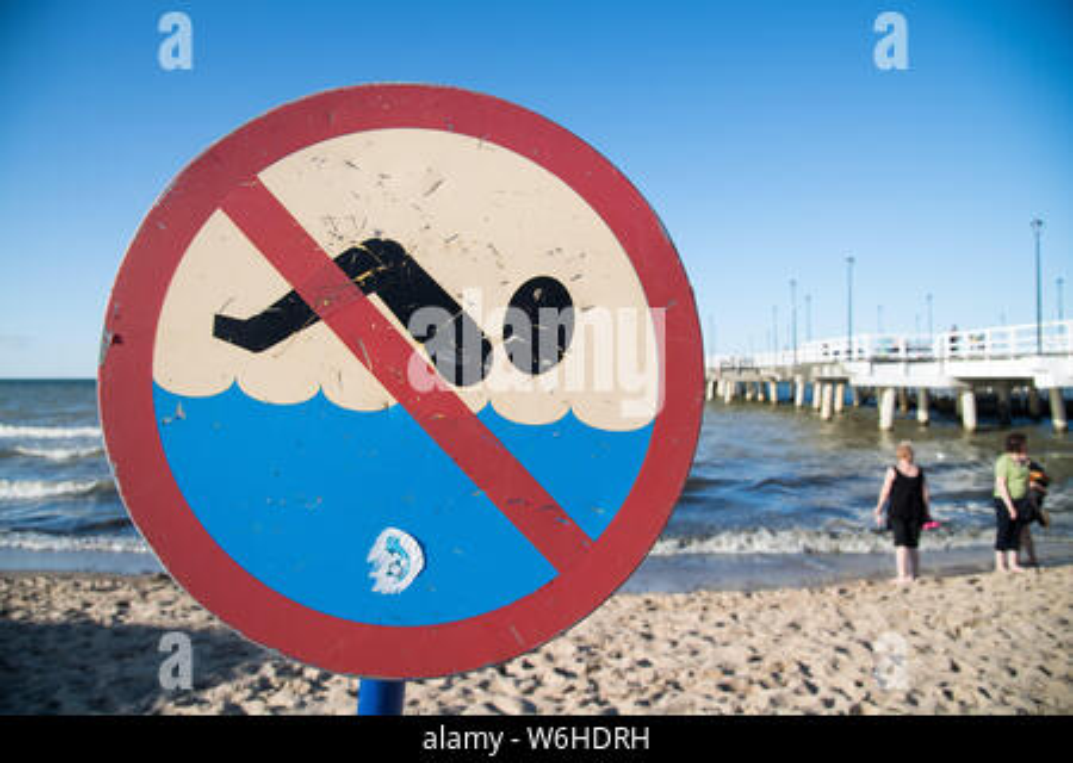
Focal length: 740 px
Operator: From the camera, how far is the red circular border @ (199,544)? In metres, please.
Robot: Approx. 0.73 metres.
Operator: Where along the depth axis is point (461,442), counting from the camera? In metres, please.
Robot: Approx. 0.75 metres.
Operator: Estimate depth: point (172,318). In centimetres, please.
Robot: Approx. 74 centimetres.
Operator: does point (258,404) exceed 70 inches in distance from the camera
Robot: No.
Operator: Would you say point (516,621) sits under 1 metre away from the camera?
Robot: Yes.
